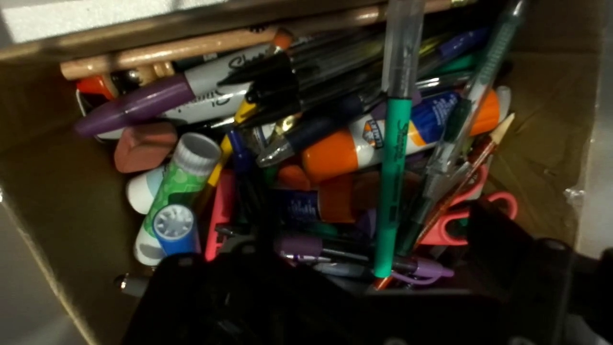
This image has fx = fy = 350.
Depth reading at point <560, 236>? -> I'd say 184 mm.
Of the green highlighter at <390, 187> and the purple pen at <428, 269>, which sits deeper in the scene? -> The more distant is the purple pen.
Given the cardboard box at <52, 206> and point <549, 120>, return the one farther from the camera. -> I'd go with point <549, 120>.
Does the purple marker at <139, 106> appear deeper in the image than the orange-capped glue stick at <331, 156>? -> No.
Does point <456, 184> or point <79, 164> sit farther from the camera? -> Point <456, 184> sits farther back.
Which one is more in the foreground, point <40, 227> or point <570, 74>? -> That would be point <40, 227>.
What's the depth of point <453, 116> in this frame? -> Point <453, 116> sits about 172 mm away.
